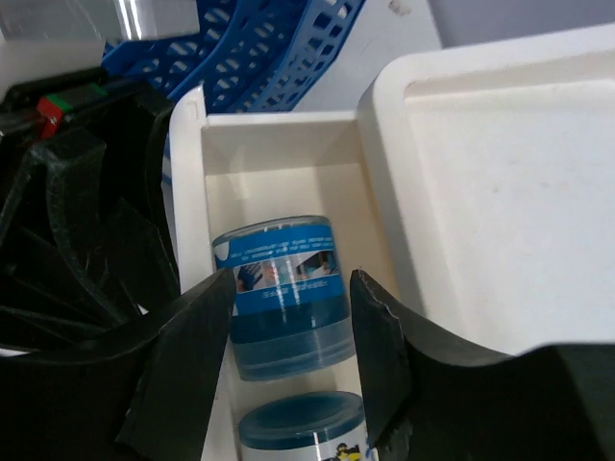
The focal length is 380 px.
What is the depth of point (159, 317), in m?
0.094
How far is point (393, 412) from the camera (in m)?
0.082
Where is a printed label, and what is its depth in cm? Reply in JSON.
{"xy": [284, 268], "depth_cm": 15.3}
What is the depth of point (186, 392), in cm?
9.5
